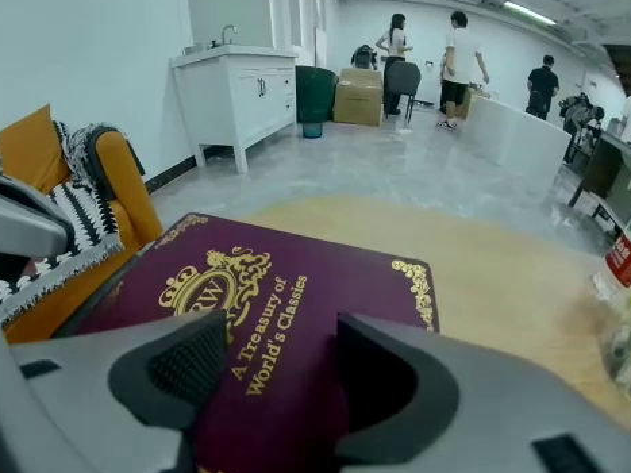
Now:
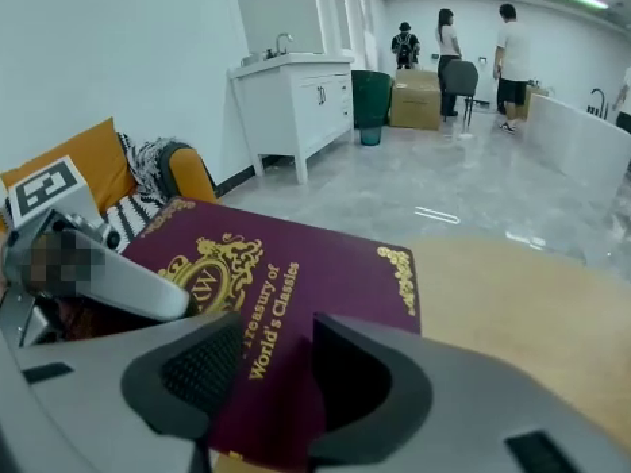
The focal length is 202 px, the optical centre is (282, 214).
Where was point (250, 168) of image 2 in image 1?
[191, 158]
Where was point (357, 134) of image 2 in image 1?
[299, 127]
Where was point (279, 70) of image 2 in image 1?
[218, 60]
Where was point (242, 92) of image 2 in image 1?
[183, 81]
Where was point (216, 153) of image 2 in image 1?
[155, 142]
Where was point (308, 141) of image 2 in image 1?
[248, 131]
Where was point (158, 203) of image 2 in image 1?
[88, 188]
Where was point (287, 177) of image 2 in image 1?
[227, 168]
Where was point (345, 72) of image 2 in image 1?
[288, 66]
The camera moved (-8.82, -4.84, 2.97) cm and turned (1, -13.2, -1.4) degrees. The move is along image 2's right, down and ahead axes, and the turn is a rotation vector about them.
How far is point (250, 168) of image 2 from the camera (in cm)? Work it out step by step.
Match in image 1: (191, 158)
Lens distortion: small
With the camera's turn undone = (191, 158) rotated by (-1, 13.2, 1.4) degrees = (244, 164)
Parallax in x = 244 - 250 = -6 px, too small to triangulate
Estimated depth ≈ 157.1 cm
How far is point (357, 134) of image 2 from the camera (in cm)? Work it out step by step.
Match in image 1: (299, 127)
Lens distortion: small
With the camera's turn undone = (299, 127) rotated by (-1, 13.2, 1.4) degrees = (350, 128)
Parallax in x = 350 - 357 = -7 px, too small to triangulate
Estimated depth ≈ 205.8 cm
